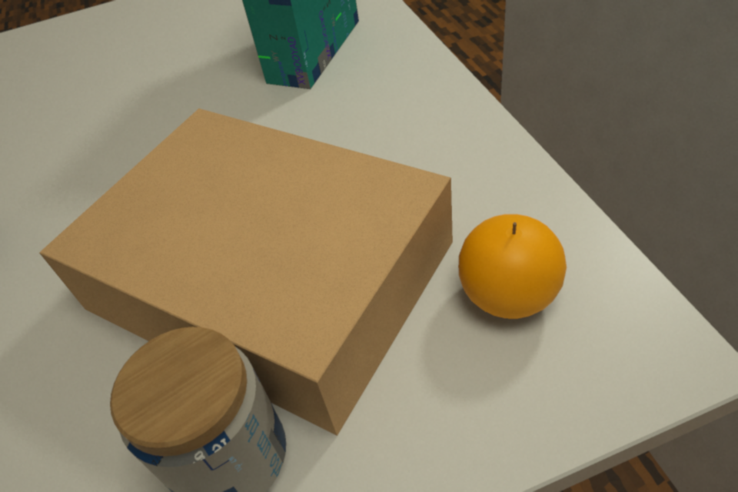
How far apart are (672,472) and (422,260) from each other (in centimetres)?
104.8

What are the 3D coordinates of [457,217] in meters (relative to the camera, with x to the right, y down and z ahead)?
(0.079, -0.025, 0.544)

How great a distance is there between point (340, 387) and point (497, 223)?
16.2 centimetres

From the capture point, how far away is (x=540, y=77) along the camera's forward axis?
1.173 metres

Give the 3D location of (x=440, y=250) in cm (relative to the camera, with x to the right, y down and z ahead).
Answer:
(5.9, 0.4, 50.1)

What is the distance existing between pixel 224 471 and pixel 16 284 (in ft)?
1.084

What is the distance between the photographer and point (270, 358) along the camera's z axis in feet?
1.242

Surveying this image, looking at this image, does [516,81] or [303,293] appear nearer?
[303,293]

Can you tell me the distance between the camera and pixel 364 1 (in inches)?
32.63

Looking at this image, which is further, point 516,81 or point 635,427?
point 516,81

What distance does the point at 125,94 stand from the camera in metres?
0.747

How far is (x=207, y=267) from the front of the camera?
0.435 metres

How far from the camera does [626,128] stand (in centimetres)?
97.6

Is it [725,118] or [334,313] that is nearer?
[334,313]

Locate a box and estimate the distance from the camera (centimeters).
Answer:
(264, 254), 43.7 centimeters

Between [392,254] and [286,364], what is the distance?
0.350 feet

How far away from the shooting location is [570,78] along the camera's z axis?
1.076 m

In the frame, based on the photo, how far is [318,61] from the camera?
709 millimetres
